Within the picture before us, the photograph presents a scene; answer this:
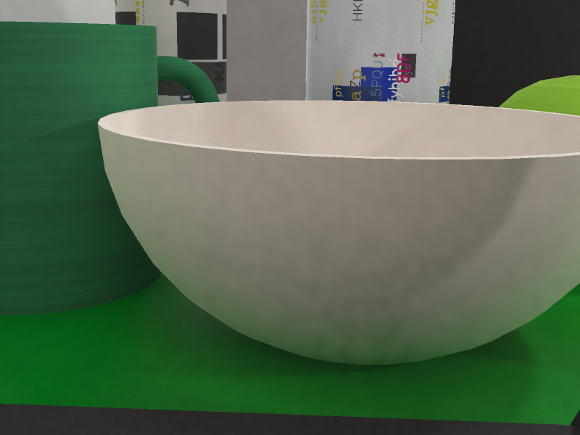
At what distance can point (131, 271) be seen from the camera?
270 mm

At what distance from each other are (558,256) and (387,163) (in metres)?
0.052

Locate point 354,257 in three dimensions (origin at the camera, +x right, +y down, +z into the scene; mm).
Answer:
(14, 9, 168)

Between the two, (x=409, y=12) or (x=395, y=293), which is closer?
(x=395, y=293)

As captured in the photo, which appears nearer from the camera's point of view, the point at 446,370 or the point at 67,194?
the point at 446,370

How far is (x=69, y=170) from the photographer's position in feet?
0.808

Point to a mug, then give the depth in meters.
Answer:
(62,160), 0.244 meters

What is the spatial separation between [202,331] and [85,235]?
0.052 m

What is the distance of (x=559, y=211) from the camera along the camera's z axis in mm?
171

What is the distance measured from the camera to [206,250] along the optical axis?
0.182m

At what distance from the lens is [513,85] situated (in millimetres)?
753

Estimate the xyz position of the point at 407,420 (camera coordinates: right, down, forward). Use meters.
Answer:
(0.024, 0.042, 0.160)

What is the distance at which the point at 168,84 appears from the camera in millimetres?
355

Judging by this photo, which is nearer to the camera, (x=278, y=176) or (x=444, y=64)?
(x=278, y=176)

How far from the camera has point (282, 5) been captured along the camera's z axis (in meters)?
3.153

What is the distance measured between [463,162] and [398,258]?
0.025 metres

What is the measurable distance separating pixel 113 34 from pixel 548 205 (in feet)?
0.490

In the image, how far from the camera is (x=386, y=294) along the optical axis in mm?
174
